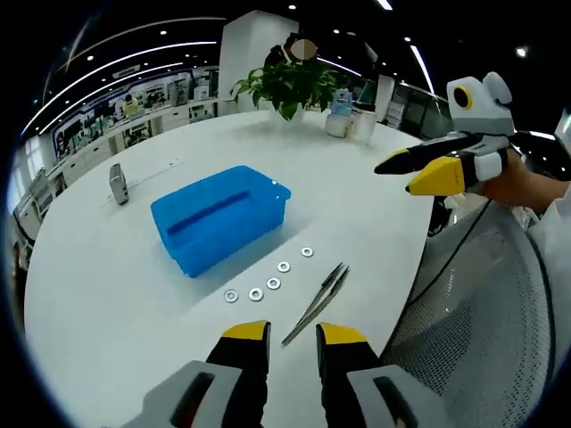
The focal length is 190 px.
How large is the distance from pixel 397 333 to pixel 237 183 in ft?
1.05

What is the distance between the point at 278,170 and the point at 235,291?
0.966 feet

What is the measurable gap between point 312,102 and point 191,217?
596 millimetres

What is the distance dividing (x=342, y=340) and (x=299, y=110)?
75.1cm

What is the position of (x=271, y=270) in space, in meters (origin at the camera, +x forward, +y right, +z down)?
(0.217, -0.028, 0.048)

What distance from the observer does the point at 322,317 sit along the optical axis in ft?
0.59

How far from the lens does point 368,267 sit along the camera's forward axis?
0.23 meters

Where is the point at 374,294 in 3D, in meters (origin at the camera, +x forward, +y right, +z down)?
(0.202, 0.095, 0.078)

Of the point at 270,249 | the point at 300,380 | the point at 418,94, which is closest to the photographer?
the point at 300,380

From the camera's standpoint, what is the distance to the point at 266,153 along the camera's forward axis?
47.6 cm

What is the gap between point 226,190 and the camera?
0.959 feet

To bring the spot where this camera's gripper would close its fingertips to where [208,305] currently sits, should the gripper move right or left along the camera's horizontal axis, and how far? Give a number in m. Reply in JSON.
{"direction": "left", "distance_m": 0.097}

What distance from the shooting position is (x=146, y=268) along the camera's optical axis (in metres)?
0.19

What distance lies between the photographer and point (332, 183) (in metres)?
0.39

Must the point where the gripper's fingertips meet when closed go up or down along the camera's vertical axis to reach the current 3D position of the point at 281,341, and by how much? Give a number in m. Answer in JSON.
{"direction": "down", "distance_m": 0.049}

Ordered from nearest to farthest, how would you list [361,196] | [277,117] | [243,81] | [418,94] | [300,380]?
[300,380] < [361,196] < [243,81] < [277,117] < [418,94]

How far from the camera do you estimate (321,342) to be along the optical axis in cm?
8.5

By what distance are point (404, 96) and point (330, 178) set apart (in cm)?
636.2

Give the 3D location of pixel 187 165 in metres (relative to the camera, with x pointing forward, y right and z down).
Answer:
(0.409, -0.278, -0.168)

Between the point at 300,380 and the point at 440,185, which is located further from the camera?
the point at 300,380

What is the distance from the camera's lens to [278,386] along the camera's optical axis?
0.406ft

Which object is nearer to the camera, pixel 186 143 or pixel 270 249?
pixel 270 249

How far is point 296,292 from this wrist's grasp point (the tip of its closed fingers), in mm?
85

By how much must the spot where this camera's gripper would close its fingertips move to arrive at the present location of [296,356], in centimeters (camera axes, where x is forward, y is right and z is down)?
(3.2, -0.2, 6.0)

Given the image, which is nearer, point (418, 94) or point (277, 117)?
point (277, 117)

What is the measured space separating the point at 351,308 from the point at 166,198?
0.914ft

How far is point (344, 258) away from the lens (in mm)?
241
